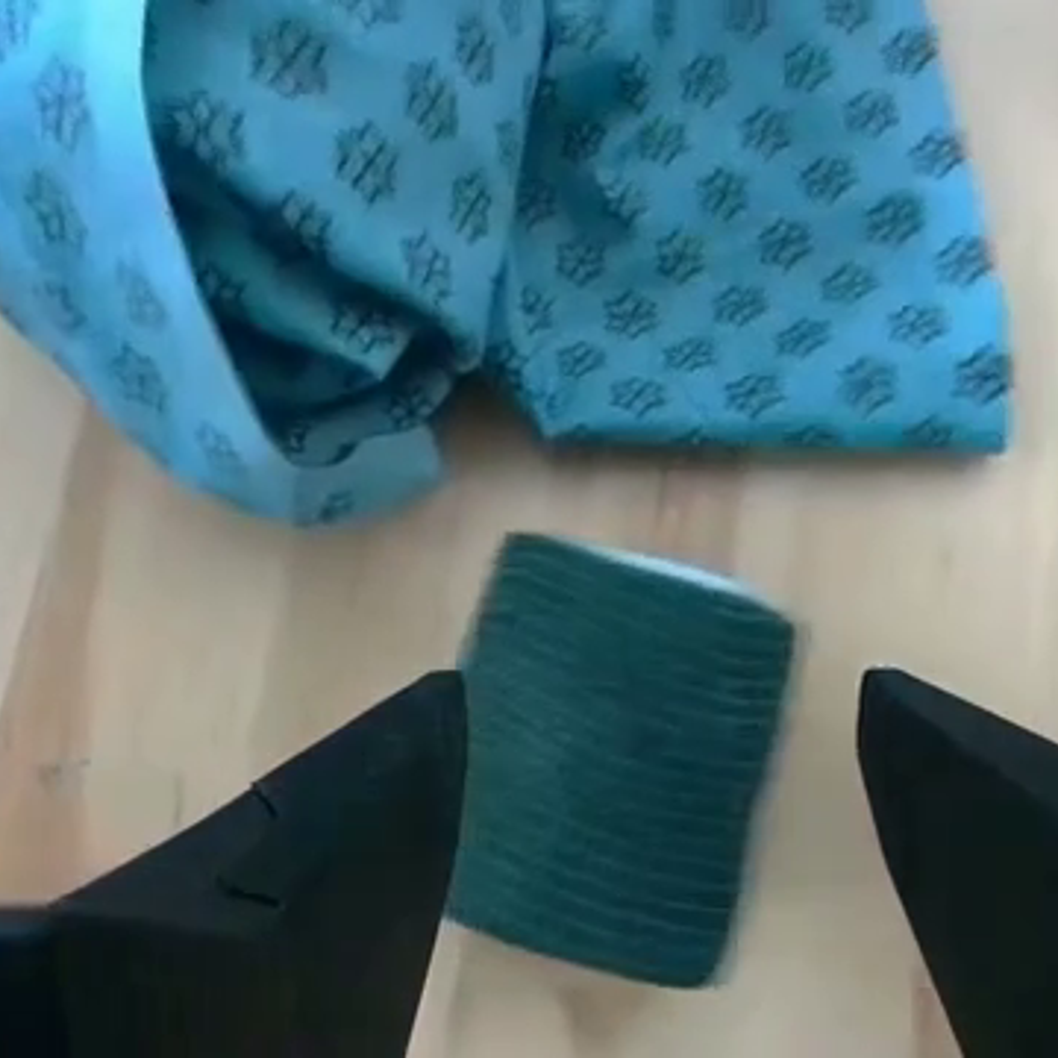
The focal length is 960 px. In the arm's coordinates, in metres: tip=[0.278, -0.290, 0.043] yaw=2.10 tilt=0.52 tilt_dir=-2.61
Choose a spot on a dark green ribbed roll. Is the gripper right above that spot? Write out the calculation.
Dark green ribbed roll: at (618, 747)
Where the gripper would land: (648, 704)
Error right in the picture: about -0.004 m
Error up in the picture: about -0.007 m
Picture right, in the arm's axes = (cos(yaw), sin(yaw)) = (cos(2.10), sin(2.10)) = (-0.505, 0.863)
Picture up, in the arm's axes = (-sin(yaw), cos(yaw)) = (-0.863, -0.505)
Move = error right * picture right + error up * picture up = -0.004 * (-0.505, 0.863) + (-0.007) * (-0.863, -0.505) = (0.008, 0.000) m
Goal = tip + move = (0.278, -0.290) + (0.008, 0.000) = (0.286, -0.290) m
Length of the move = sqrt(0.008^2 + 0.000^2) = 0.008 m
Lined up (within 0.02 m)? 0.008 < 0.02, so yes
